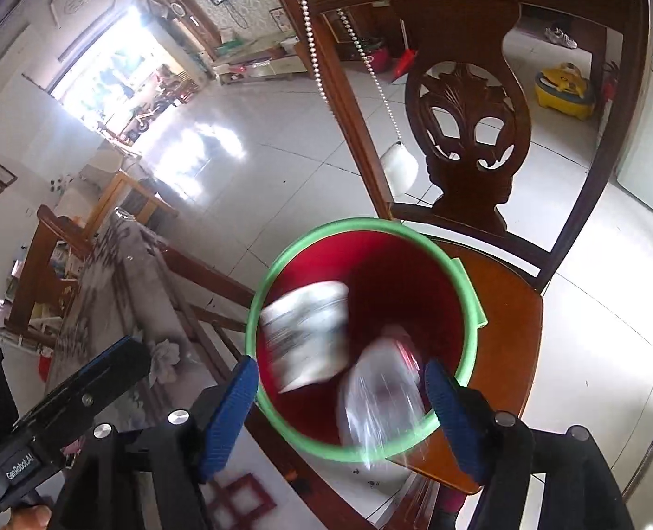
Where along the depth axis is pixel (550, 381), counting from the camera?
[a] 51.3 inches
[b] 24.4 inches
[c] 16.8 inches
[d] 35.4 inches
b
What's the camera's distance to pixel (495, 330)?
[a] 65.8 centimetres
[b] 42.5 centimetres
b
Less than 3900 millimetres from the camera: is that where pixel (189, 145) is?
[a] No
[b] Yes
b
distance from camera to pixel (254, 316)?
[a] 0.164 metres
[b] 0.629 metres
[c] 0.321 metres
c
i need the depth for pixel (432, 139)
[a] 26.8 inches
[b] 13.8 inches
b
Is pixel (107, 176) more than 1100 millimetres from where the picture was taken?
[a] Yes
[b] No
a
